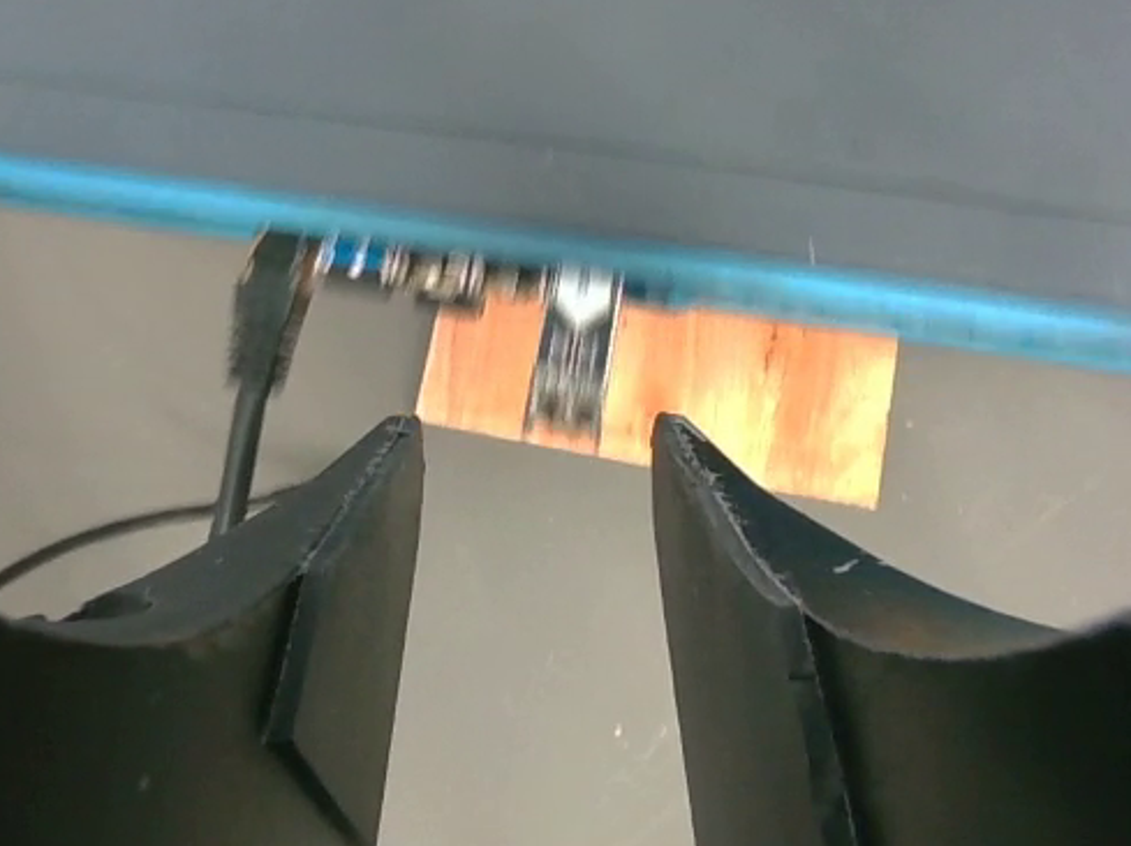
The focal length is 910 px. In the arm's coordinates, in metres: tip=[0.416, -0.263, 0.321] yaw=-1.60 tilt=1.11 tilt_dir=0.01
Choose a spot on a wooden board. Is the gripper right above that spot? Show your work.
Wooden board: pixel (789, 398)
Where the gripper would land: (582, 508)
Error right in the picture ~ 0.100 m
Error up in the picture ~ 0.051 m
Picture right, in the arm's axes = (cos(yaw), sin(yaw)) = (cos(-1.60), sin(-1.60)) = (-0.029, -1.000)
Picture up, in the arm's axes = (-sin(yaw), cos(yaw)) = (1.000, -0.029)
Move = error right * picture right + error up * picture up = 0.100 * (-0.029, -1.000) + 0.051 * (1.000, -0.029) = (0.048, -0.101) m
Target = tip + move = (0.416, -0.263) + (0.048, -0.101) = (0.464, -0.364) m
Distance to move = sqrt(0.048**2 + (-0.101)**2) = 0.112 m
Lined up (within 0.02 m)? 0.112 >= 0.02, so no
